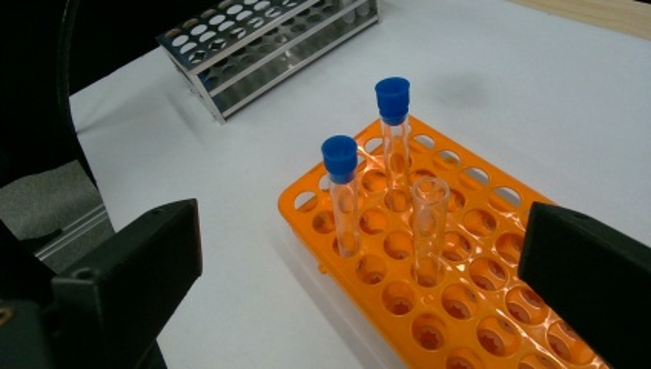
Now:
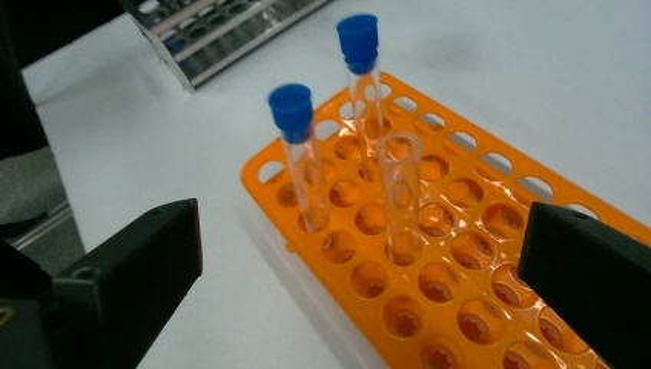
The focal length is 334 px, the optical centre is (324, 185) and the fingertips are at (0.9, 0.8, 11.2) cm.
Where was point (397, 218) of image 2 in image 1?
[423, 245]
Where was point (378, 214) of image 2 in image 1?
[402, 240]
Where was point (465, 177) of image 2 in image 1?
[480, 208]
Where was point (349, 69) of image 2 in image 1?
[382, 121]
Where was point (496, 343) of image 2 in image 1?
[511, 355]
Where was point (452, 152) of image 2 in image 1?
[467, 186]
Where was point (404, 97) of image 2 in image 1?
[424, 135]
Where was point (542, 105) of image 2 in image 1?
[546, 140]
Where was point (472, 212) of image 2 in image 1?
[486, 240]
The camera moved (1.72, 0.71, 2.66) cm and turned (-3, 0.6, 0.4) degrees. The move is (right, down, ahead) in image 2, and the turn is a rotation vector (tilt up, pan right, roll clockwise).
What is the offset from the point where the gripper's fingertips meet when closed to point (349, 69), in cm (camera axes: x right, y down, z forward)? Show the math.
In image 1: (382, 121)
Lens distortion: small
Without the rotation = (382, 121) rotated by (3, -0.6, -0.4) degrees = (379, 102)
Parallax in y = 102 - 69 = 33 px
Pixels from centre = 102 - 185 = -83 px
Depth = (focal length * move down - pixels from centre * move ahead) / parallax = (334 * 0.71 - (-83) * 2.66) / 33 = (237.14 - (-220.78)) / 33 = 457.92 / 33 = 13.9 cm
Right of the camera = (x - centre x) * depth / focal length = (349 - 324) * 13.9 / 334 = 1.0 cm
Down from the camera = (y - centre y) * depth / focal length = (69 - 185) * 13.9 / 334 = -4.8 cm
Offset = (right, down, depth) - fingertips = (1.0, -4.8, 13.9) - (0.9, 0.8, 11.2) = (0.1, -5.6, 2.7) cm
Between the fingers? no
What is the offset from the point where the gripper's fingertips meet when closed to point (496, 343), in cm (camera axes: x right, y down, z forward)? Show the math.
In image 1: (511, 355)
Lens distortion: small
Without the rotation = (511, 355) rotated by (3, -0.6, -0.4) degrees = (503, 331)
Parallax in y = 331 - 343 = -12 px
Pixels from centre = 331 - 185 = 146 px
Depth = (focal length * move down - pixels from centre * move ahead) / parallax = (334 * 0.71 - 146 * 2.66) / (-12) = (237.14 - 388.36) / (-12) = -151.22 / (-12) = 12.6 cm
Right of the camera = (x - centre x) * depth / focal length = (496 - 324) * 12.6 / 334 = 6.5 cm
Down from the camera = (y - centre y) * depth / focal length = (343 - 185) * 12.6 / 334 = 6.0 cm
Offset = (right, down, depth) - fingertips = (6.5, 6.0, 12.6) - (0.9, 0.8, 11.2) = (5.6, 5.2, 1.4) cm
Between the fingers? no
